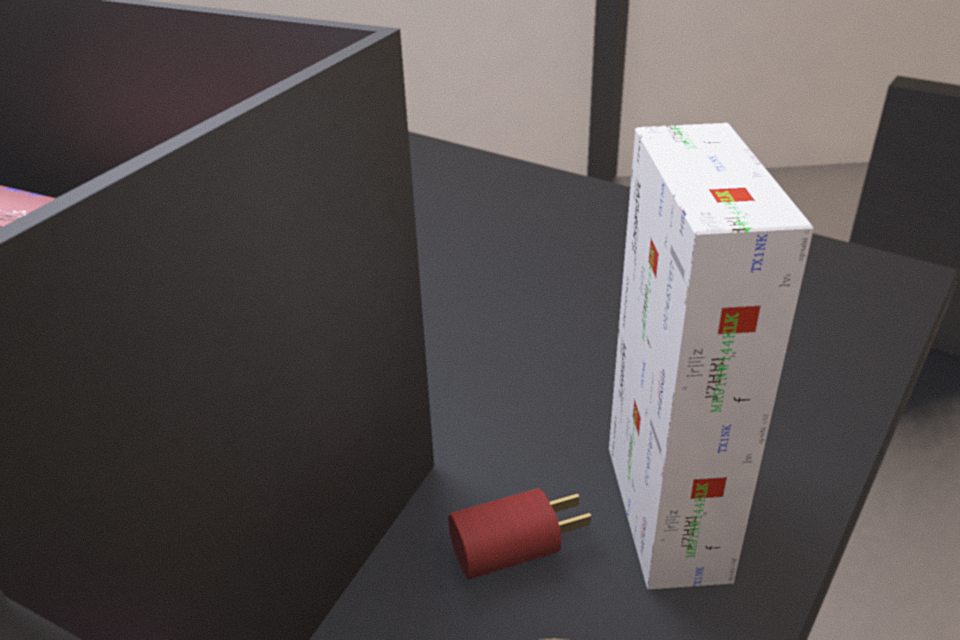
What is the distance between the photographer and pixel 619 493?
1.354ft

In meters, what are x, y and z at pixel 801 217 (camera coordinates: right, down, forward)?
(0.104, -0.033, 0.272)

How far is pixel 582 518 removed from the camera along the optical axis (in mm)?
380

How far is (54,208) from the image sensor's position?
19.3 cm

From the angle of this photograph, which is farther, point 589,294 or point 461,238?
point 461,238

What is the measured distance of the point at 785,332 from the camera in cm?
29.0

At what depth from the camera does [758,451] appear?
32.2cm

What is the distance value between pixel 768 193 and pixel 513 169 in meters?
0.455

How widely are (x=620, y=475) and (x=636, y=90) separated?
8.079ft

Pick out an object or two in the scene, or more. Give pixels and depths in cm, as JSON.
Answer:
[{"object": "plug", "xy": [510, 531], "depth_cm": 36.4}]

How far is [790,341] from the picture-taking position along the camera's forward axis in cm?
51.2

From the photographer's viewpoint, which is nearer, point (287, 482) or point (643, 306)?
point (287, 482)

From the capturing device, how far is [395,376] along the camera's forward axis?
0.367 m

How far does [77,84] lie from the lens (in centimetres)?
38.7

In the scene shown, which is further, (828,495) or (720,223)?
(828,495)

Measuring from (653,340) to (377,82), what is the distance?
0.468 feet

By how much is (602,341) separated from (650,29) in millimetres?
2306

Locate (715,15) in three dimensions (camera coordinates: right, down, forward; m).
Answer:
(0.723, -0.935, 2.580)
